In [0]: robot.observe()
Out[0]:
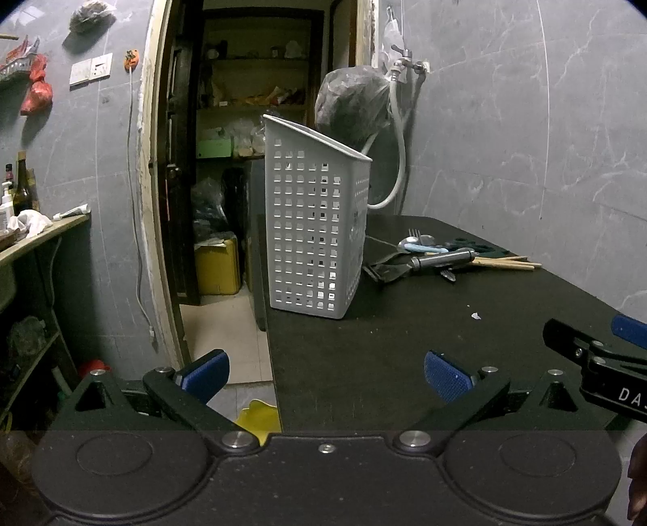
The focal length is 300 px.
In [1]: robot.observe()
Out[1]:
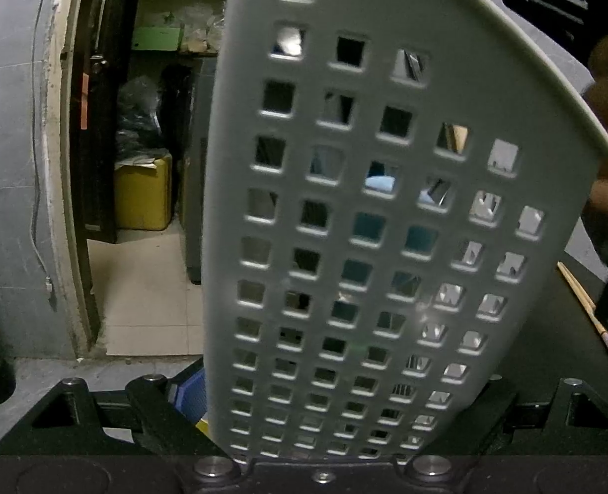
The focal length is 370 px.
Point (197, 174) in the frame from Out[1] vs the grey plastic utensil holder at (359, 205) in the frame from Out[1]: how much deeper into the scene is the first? 121.2 cm.
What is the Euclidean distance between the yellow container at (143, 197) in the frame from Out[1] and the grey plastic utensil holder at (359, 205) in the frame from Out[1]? It's about 177.7 cm.
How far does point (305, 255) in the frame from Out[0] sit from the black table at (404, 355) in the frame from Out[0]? Straight line: 11.8 cm.
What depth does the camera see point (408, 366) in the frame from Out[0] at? Close to 21.6 cm.
